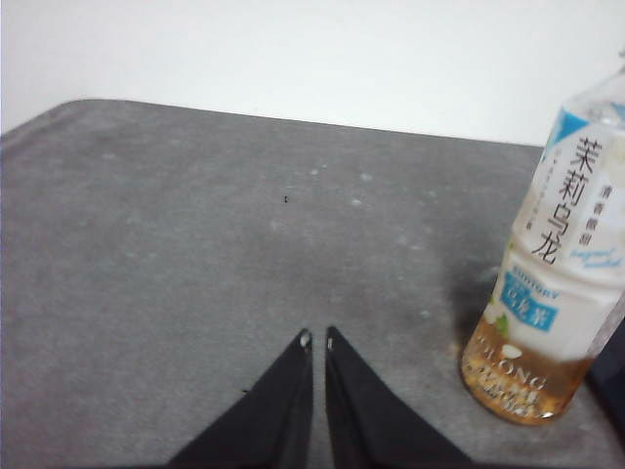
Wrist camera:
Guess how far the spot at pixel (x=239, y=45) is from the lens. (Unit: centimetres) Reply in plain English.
The distance between the lens and the spot at pixel (x=239, y=45) is 64.9 centimetres.

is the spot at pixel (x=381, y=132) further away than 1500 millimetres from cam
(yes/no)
no

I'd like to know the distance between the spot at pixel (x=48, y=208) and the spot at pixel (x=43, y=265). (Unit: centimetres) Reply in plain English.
The vector from the spot at pixel (x=48, y=208) to the spot at pixel (x=43, y=265) has a length of 9.4 centimetres.

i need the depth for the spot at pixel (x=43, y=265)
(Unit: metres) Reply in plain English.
In this image, the depth of the spot at pixel (x=43, y=265) is roughly 0.339 metres.

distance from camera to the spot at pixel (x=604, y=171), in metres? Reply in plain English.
The range from the camera to the spot at pixel (x=604, y=171) is 0.185 metres.

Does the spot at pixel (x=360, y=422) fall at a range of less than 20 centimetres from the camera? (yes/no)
yes

